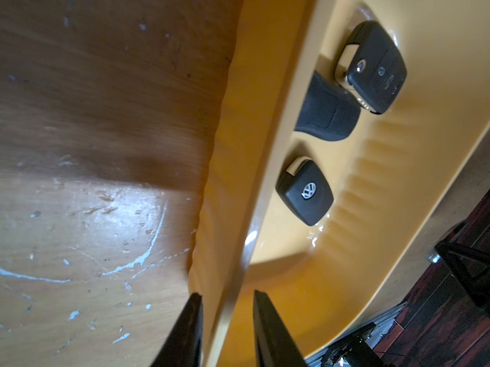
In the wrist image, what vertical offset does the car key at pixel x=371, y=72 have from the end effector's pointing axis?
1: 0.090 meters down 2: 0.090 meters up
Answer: 2
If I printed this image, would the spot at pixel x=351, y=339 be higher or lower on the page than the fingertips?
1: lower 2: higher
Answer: 1
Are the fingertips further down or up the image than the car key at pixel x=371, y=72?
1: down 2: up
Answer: 1
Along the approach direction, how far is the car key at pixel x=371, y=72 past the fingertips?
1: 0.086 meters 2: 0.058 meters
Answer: 1
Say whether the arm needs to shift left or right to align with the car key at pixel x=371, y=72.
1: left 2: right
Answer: 2
